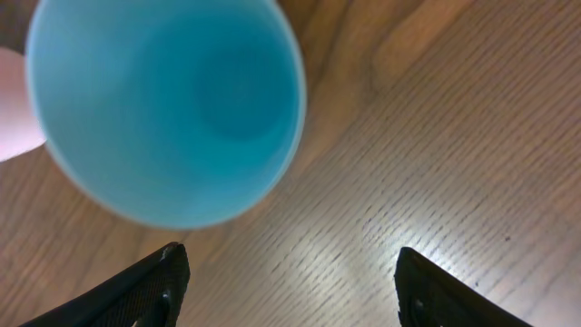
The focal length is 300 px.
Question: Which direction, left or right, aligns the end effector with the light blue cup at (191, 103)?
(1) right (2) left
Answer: 2

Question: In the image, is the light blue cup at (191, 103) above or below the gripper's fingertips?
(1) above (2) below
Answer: 1

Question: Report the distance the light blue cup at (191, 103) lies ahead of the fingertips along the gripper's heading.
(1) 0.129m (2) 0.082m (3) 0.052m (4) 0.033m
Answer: 2

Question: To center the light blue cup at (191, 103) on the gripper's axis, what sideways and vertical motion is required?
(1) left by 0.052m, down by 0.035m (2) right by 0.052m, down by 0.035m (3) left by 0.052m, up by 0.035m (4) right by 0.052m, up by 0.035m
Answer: 3

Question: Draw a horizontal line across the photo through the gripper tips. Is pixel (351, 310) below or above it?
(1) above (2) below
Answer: 2

